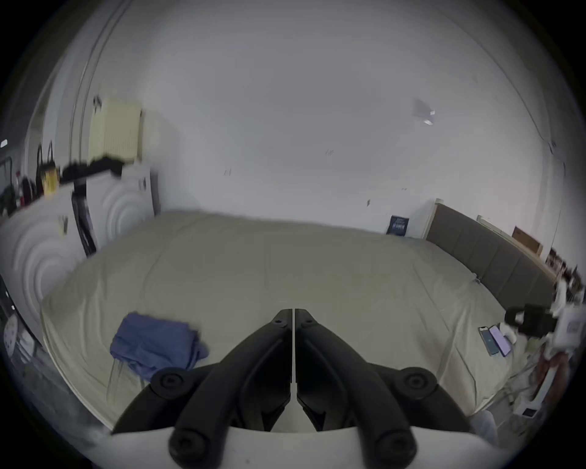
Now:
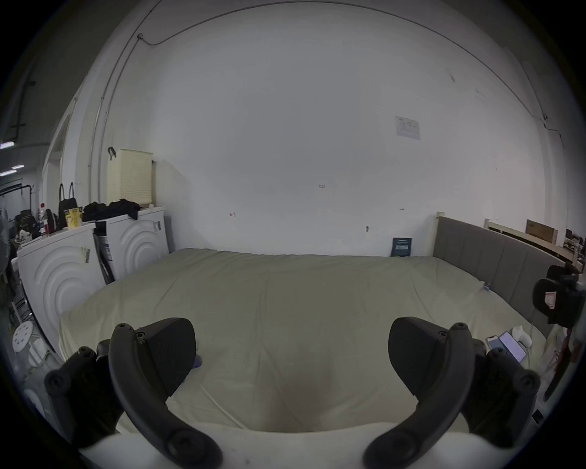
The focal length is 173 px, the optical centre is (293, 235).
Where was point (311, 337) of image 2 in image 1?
[323, 315]
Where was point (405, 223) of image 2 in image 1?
[405, 203]
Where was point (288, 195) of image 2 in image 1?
[291, 158]
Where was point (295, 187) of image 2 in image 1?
[300, 150]
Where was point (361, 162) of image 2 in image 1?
[372, 135]
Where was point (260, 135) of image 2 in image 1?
[266, 91]
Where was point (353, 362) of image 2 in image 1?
[368, 343]
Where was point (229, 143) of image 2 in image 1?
[230, 96]
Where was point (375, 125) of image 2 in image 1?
[391, 101]
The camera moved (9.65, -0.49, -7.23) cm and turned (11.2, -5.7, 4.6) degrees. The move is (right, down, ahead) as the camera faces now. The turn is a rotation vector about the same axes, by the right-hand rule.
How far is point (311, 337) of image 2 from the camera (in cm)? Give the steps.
In image 1: (323, 315)
Lens distortion: too large to triangulate
Estimated depth ≈ 46.1 cm
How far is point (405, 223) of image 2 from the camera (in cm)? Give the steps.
In image 1: (405, 203)
Lens distortion: too large to triangulate
Estimated depth ≈ 114.0 cm
